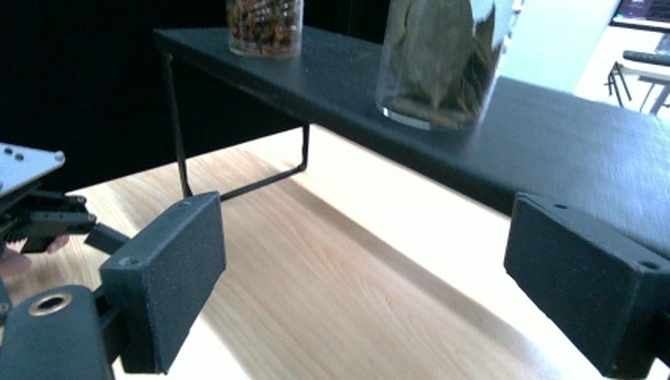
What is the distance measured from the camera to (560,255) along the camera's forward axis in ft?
0.256

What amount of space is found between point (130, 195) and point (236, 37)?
30.0 cm

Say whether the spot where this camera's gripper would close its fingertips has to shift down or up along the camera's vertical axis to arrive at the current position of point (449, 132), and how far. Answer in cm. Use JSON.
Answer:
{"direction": "up", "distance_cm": 3.7}

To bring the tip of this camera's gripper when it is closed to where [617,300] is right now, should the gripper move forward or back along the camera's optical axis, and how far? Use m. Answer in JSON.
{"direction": "back", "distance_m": 0.048}

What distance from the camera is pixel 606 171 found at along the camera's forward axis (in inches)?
6.25

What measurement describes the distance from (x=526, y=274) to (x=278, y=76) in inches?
7.99

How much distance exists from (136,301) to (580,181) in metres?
0.169

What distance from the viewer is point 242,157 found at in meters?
0.584

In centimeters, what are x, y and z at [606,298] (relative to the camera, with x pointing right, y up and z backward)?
(5.3, -2.1, -6.7)

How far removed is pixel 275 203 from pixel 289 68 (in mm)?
250

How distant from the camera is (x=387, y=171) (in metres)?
0.583

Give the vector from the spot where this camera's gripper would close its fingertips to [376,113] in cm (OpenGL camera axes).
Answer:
(1.6, 5.0, -8.5)

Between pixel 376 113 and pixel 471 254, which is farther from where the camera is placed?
pixel 471 254

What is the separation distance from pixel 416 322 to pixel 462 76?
0.250 metres

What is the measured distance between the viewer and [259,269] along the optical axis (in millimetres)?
376

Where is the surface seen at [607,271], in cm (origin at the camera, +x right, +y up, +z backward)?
(5.3, -1.6, -6.6)

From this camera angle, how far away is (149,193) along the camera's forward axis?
1.554 feet

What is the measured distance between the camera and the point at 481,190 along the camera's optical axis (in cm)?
14.7

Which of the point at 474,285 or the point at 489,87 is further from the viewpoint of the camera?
the point at 474,285

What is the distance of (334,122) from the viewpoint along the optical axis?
19.8 centimetres

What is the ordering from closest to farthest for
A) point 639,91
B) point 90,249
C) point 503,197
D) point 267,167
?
point 503,197 → point 90,249 → point 267,167 → point 639,91

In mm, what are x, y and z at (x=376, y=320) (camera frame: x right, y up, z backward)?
(41, -127, -333)

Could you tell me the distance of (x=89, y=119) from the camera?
3.770 ft

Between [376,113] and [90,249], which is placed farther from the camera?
[90,249]

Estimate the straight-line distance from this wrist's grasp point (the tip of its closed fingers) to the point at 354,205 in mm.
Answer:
381

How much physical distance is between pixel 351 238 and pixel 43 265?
0.335 metres

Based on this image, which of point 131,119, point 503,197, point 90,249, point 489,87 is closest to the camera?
point 503,197
